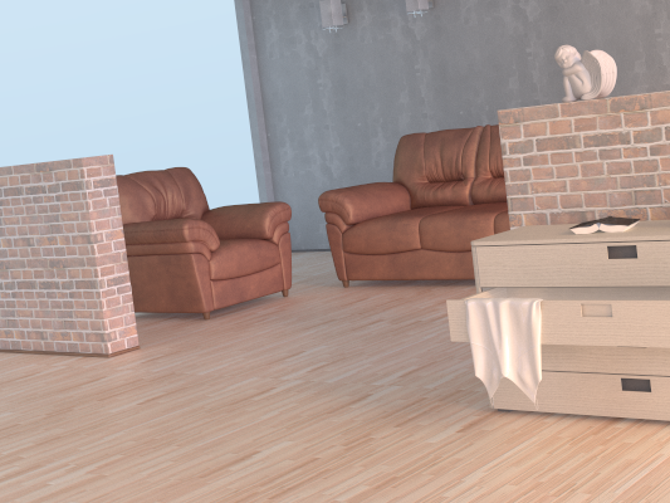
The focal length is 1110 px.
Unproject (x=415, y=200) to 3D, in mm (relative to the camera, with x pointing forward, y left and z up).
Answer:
(7706, -558, 353)

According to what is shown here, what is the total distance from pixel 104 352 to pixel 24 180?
1.06 m

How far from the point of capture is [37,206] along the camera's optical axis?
624cm

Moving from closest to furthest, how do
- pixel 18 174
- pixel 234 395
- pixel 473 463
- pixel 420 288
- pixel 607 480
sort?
pixel 607 480, pixel 473 463, pixel 234 395, pixel 18 174, pixel 420 288

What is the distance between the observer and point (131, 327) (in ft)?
20.2

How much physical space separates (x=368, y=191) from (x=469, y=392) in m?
3.45

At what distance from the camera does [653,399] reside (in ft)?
11.5

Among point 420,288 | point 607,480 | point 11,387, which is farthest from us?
point 420,288

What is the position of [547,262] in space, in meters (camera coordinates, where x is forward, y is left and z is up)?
(3.68, -0.71, -0.04)

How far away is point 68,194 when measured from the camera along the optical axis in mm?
6044

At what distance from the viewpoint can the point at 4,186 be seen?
641cm

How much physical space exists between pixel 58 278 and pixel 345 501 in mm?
3392

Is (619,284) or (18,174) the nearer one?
(619,284)

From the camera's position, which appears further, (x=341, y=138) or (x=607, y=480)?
(x=341, y=138)

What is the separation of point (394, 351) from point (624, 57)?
3.58m

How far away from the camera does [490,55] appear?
844 centimetres

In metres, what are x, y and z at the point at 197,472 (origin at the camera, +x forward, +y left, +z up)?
(3.73, 0.44, -0.72)

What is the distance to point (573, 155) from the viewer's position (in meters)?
4.05

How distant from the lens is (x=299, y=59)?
971cm

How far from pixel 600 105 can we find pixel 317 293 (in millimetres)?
3676

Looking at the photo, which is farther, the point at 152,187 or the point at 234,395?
the point at 152,187

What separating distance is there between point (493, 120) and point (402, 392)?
14.8ft

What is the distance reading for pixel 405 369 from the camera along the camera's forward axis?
190 inches
